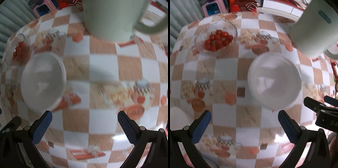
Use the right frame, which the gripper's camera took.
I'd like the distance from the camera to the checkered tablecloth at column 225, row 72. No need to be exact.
8 inches
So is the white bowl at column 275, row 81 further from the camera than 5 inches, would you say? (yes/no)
yes
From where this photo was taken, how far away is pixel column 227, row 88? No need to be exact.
8 inches
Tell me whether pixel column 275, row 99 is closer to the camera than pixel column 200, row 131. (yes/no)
no
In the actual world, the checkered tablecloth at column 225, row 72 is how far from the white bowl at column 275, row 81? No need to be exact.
6 inches
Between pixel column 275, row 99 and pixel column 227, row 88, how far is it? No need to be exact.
5 inches
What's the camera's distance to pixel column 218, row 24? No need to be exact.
7 inches
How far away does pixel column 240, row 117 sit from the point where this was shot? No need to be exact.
8 inches
